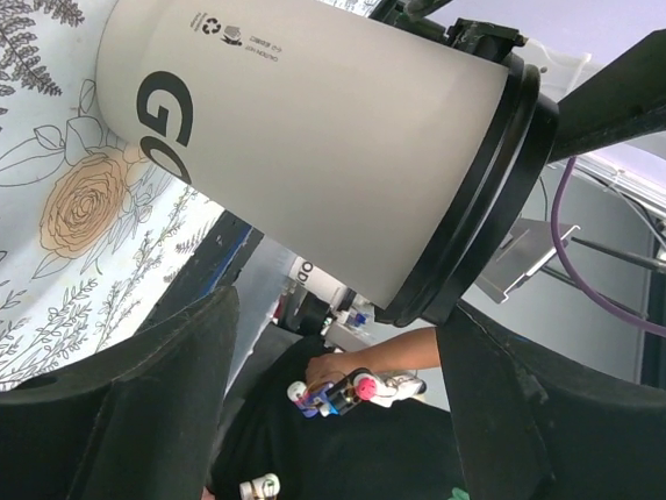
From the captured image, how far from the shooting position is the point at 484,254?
0.348 ft

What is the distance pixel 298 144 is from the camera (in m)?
0.11

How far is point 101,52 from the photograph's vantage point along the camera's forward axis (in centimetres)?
12.5

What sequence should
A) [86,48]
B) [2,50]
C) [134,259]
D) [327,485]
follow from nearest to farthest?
1. [2,50]
2. [86,48]
3. [134,259]
4. [327,485]

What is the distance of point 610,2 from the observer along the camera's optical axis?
2.121 ft

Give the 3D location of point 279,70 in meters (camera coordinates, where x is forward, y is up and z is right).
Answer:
(0.111, 0.044, -0.013)

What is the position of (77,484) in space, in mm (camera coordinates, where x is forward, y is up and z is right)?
(62, -32, -35)

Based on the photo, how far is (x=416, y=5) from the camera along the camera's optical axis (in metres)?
0.12

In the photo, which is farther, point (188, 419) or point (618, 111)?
point (618, 111)

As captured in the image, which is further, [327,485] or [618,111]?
[327,485]

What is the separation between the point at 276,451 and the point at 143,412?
93.7 centimetres

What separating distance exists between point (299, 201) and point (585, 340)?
335.7 centimetres

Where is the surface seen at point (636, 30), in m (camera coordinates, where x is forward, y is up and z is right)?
(0.662, 0.327, 0.453)

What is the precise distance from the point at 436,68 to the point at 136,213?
0.14m

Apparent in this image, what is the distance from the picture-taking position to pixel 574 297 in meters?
3.02

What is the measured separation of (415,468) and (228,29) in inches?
36.20

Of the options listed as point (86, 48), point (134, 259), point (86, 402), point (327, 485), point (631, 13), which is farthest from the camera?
point (327, 485)

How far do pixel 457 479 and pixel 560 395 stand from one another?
93.1 centimetres

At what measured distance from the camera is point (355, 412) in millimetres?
940

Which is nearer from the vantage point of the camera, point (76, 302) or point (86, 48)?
point (86, 48)

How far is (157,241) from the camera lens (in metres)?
0.22

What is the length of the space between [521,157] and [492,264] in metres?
0.93

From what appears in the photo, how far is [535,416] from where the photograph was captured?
0.07 m
